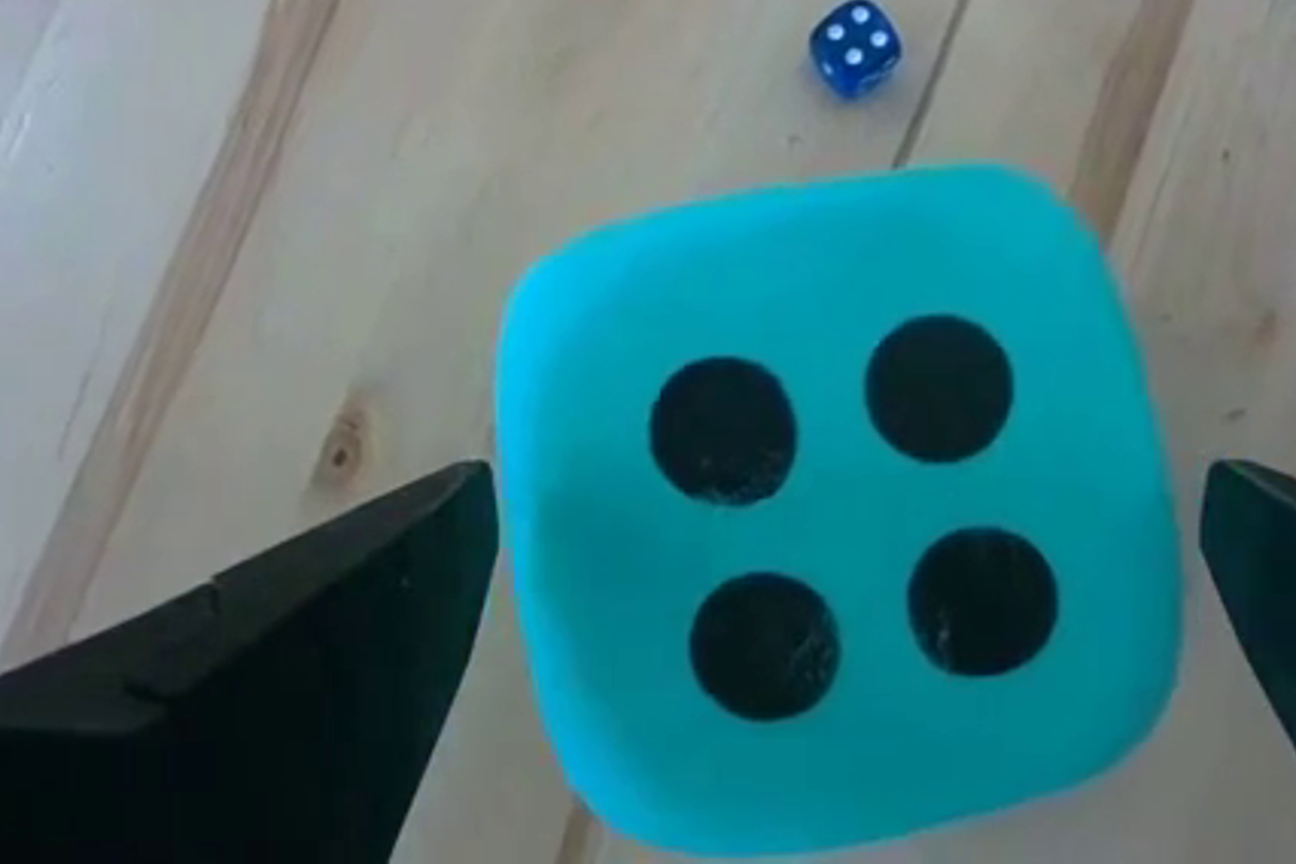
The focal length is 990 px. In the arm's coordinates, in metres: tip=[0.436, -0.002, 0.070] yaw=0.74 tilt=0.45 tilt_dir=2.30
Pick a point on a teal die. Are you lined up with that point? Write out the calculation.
Teal die: at (832, 500)
Spot straight below the gripper: (854, 494)
Error right in the image: about -0.002 m
Error up in the image: about -0.001 m
Image right, in the arm's axes = (cos(yaw), sin(yaw)) = (cos(0.74), sin(0.74)) = (0.738, 0.674)
Image up, in the arm's axes = (-sin(yaw), cos(yaw)) = (-0.674, 0.738)
Move = error right * image right + error up * image up = -0.002 * (0.738, 0.674) + (-0.001) * (-0.674, 0.738) = (-0.001, -0.002) m
Target = tip + move = (0.436, -0.002) + (-0.001, -0.002) = (0.435, -0.004) m
Distance to move = sqrt((-0.001)^2 + (-0.002)^2) = 0.002 m
Lined up (within 0.02 m)? 0.002 < 0.02, so yes
